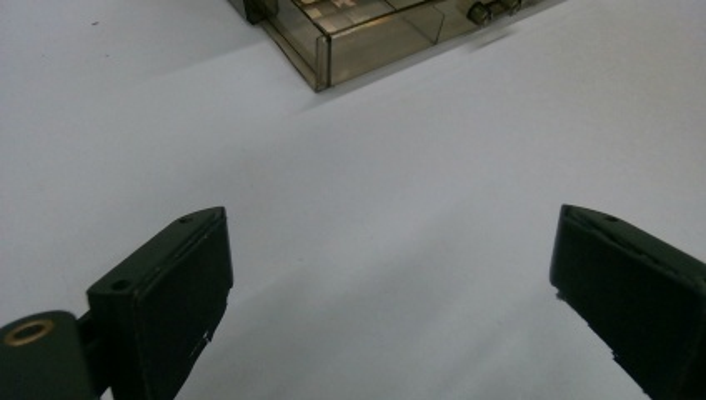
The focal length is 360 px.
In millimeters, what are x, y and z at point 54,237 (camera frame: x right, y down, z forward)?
(-110, 14, 132)

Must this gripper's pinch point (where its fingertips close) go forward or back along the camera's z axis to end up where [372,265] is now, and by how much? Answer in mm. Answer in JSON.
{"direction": "forward", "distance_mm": 20}

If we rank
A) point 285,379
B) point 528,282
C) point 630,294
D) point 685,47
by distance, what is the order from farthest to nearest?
point 685,47 → point 528,282 → point 285,379 → point 630,294

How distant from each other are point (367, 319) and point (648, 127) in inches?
6.91

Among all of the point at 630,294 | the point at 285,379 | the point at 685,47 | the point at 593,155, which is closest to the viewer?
the point at 630,294

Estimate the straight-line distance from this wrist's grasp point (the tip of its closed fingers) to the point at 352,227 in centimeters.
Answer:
3.0

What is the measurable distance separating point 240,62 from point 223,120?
43 mm

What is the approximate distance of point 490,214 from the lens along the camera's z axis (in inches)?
5.86

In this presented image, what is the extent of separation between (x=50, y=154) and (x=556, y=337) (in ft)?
0.691

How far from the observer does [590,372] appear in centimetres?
11.7

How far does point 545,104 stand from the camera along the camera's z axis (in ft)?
0.616

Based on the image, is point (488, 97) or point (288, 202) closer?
point (288, 202)

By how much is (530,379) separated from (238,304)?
9.9 centimetres

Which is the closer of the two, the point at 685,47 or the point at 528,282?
the point at 528,282

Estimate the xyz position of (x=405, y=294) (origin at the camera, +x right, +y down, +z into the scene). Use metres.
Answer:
(0.018, 0.033, 0.128)

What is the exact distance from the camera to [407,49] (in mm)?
193

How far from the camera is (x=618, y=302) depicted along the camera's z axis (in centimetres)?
7.1

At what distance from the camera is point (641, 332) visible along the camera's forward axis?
0.067 metres

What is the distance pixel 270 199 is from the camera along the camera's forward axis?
14.6 centimetres

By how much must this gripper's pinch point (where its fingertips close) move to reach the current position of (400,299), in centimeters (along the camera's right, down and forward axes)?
(0.7, 2.7, 1.4)

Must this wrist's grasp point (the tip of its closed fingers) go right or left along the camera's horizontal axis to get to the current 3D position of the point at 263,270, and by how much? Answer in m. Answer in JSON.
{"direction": "left", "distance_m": 0.042}

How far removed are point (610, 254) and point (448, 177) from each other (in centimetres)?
8.9

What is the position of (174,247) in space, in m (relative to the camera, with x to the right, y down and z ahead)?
(-0.034, 0.009, 0.068)

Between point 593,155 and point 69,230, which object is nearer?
point 69,230

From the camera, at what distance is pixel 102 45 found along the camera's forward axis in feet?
0.629

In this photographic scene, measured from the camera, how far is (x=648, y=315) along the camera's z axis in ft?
0.214

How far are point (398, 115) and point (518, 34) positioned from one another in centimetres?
11.0
